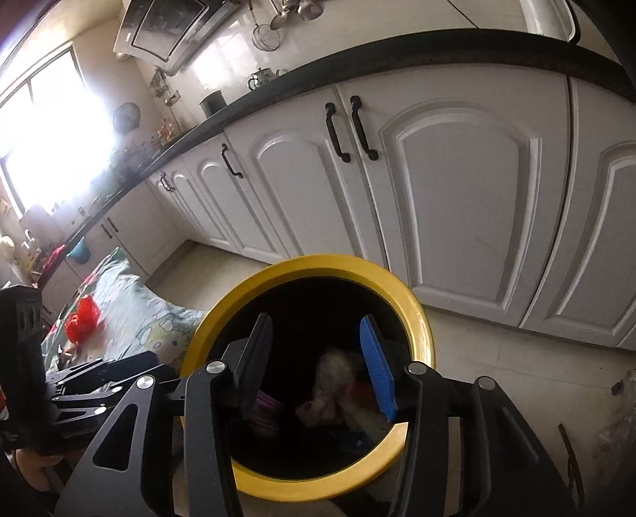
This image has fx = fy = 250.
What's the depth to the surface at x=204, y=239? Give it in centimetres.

142.3 centimetres.

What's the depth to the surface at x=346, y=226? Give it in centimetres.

61.5 centimetres.

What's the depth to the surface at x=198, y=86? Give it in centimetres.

120.9 centimetres.

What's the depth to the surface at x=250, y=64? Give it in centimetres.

92.4 centimetres.

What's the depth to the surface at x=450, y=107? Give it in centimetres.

26.8 centimetres.

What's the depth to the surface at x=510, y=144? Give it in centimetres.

24.4 centimetres.

